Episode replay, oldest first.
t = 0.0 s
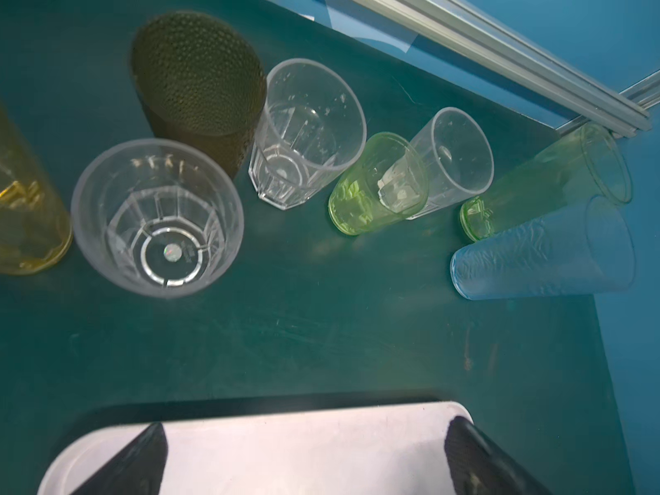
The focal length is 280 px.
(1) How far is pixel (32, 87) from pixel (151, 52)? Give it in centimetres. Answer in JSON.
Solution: {"estimate_cm": 13.1}
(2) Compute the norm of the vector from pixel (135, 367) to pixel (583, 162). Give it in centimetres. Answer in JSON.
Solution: {"estimate_cm": 42.9}
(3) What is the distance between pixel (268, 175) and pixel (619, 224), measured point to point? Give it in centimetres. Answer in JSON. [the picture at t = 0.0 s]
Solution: {"estimate_cm": 32.8}
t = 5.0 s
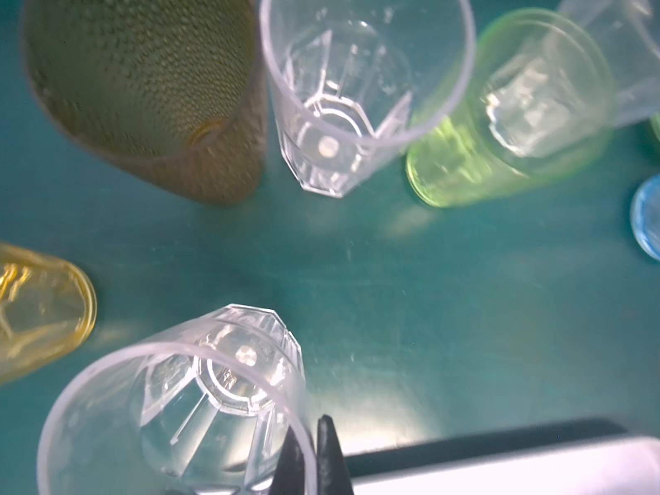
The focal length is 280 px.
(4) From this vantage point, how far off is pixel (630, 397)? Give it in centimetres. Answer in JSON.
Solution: {"estimate_cm": 22.3}
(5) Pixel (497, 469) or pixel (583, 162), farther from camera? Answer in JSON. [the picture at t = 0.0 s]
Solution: {"estimate": "pixel (583, 162)"}
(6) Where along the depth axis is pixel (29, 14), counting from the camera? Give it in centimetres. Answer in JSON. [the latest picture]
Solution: {"estimate_cm": 8.4}
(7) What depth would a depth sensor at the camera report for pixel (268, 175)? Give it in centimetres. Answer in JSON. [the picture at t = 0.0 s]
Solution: {"estimate_cm": 23.6}
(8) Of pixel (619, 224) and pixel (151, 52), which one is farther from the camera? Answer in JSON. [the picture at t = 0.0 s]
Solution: {"estimate": "pixel (619, 224)"}
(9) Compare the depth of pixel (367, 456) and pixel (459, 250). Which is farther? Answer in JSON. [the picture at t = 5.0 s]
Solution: {"estimate": "pixel (459, 250)"}
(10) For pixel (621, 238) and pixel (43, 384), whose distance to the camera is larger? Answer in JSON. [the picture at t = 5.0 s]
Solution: {"estimate": "pixel (621, 238)"}
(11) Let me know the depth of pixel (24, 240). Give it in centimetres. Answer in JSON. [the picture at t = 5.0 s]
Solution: {"estimate_cm": 15.8}
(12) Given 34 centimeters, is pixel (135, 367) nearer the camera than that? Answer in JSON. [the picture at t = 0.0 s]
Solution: {"estimate": true}
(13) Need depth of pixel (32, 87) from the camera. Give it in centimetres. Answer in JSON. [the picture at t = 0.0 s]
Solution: {"estimate_cm": 20.3}
